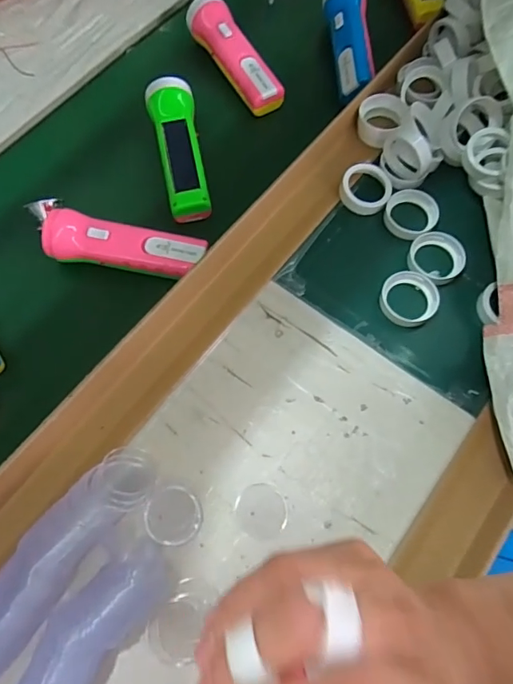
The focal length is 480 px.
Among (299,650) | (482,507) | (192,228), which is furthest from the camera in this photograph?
(192,228)

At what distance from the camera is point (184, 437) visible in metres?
0.428

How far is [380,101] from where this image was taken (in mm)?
554

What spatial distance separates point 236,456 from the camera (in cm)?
42.2

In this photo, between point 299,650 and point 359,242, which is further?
point 359,242

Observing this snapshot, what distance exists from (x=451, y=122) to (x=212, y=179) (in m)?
0.259

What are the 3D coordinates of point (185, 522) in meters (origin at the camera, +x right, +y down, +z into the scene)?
(-0.059, 0.150, 0.401)

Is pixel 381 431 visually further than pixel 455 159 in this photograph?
No

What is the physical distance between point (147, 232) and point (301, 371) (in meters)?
0.206

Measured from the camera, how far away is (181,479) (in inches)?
16.30

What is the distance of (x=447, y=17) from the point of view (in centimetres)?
56.4

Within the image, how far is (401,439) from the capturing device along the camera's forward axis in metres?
0.427

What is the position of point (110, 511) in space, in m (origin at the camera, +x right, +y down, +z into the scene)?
(-0.119, 0.139, 0.393)

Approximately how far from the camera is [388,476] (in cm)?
41.6

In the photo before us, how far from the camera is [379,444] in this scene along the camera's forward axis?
426mm

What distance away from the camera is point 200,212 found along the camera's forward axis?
51.4 cm

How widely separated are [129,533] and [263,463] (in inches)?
4.87

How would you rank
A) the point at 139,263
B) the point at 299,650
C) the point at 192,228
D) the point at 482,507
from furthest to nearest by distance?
the point at 192,228 > the point at 139,263 > the point at 482,507 > the point at 299,650

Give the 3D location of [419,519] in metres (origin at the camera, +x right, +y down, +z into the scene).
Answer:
(0.136, 0.148, 0.402)

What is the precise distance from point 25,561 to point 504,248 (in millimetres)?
475

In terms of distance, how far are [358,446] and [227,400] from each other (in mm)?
124

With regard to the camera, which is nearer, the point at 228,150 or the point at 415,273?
the point at 415,273

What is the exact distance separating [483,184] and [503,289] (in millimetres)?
130
